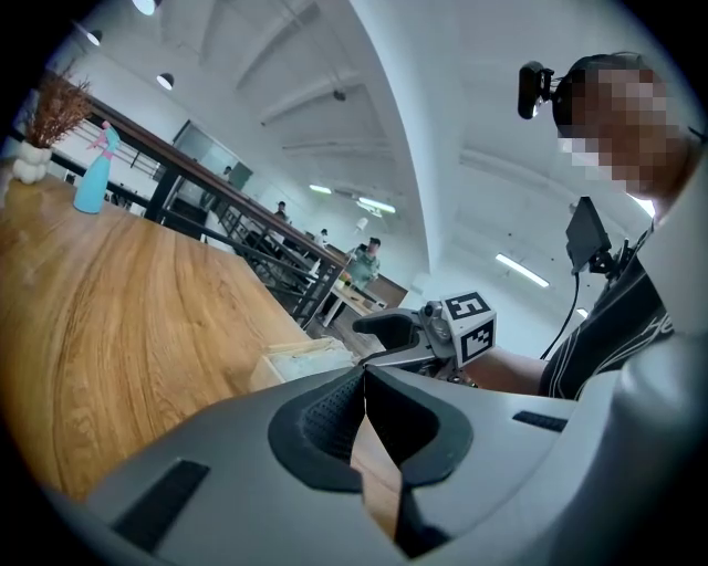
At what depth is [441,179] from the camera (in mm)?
2518

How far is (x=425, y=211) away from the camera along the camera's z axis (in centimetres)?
254.0

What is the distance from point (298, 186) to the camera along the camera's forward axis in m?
6.558

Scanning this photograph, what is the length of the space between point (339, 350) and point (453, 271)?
5.793 m

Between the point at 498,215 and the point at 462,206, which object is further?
the point at 462,206

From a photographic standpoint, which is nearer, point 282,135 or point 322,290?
point 322,290

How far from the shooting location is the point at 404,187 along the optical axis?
2.163 metres

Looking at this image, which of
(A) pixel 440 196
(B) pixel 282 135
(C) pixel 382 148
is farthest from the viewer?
(B) pixel 282 135

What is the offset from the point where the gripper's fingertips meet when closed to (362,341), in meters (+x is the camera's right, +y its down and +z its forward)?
(0.061, 1.273, 3.560)

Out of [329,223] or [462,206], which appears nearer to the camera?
[462,206]

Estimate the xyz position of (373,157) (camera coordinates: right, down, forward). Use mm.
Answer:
(377, -3371, 3863)

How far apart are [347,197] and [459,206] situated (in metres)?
3.773

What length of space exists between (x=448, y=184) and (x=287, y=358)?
3867 mm

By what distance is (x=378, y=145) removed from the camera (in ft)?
11.064

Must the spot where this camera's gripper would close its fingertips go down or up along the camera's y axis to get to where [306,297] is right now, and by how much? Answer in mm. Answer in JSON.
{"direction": "down", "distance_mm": 102}

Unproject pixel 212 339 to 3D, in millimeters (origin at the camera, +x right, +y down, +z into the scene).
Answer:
(-287, 113, 257)

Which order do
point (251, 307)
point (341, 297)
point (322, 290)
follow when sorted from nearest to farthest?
point (251, 307) → point (322, 290) → point (341, 297)

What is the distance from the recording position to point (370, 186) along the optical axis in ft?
17.152

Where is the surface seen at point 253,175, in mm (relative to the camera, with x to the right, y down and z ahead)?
(-4905, -5025, 6232)

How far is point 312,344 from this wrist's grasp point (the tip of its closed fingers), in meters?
0.231

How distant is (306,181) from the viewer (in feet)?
21.519

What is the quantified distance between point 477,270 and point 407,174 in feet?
14.689

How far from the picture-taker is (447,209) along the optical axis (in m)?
3.498

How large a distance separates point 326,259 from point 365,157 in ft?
13.538

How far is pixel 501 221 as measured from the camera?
124.65 inches

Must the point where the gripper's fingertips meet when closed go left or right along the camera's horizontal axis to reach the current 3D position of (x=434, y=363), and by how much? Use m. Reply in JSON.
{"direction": "right", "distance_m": 0.088}

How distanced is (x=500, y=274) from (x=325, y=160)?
23.383 feet
